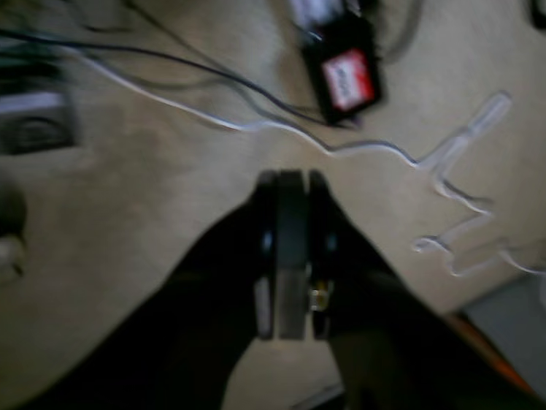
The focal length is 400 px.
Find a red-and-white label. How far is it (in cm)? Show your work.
Location: (349, 80)
Edge pixels: (341, 53), (356, 106)
Size in pixels = sqrt((356 - 341)**2 + (106 - 53)**2) = 55 px
Actual size ~ 8.2 cm
Depth = focal length * actual size / size in pixels = 400 * 8.2 / 55 = 59.6 cm
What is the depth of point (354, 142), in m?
0.726
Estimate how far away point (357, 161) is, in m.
0.753
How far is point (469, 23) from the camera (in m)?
0.652
